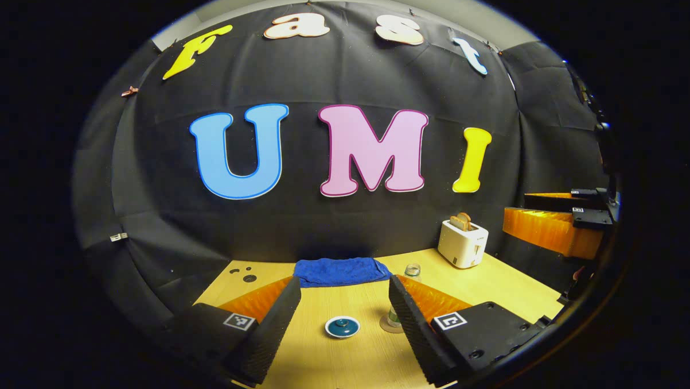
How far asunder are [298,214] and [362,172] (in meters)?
0.259

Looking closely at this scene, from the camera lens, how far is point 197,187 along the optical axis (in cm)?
47.3

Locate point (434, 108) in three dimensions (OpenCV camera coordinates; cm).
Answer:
(30.8, -33.2, 51.2)

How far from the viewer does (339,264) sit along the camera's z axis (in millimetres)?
667

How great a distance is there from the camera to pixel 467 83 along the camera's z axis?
47.9 centimetres

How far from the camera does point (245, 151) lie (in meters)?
0.477

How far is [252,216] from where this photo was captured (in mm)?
560

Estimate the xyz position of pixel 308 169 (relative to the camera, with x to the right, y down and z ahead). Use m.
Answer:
(-0.108, -0.086, 0.535)

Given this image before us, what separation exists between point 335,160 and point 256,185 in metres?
0.256

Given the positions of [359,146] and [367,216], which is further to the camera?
[367,216]

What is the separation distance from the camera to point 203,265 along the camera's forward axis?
1.891ft

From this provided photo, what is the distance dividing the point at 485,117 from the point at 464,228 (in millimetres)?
519

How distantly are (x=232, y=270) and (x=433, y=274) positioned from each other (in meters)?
0.799

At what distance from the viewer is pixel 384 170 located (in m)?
0.564

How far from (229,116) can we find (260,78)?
0.556 ft

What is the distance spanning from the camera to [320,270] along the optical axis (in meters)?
0.627

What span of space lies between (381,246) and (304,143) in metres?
0.521

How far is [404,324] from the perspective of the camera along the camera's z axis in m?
0.088

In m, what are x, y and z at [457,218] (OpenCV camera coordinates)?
(0.451, 0.106, 0.632)

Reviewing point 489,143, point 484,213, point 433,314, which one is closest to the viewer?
point 433,314

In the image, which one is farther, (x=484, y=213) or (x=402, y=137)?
(x=484, y=213)

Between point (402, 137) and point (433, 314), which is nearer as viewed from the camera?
point (433, 314)

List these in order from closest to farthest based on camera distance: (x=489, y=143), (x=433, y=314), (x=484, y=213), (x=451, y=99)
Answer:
(x=433, y=314) → (x=451, y=99) → (x=489, y=143) → (x=484, y=213)
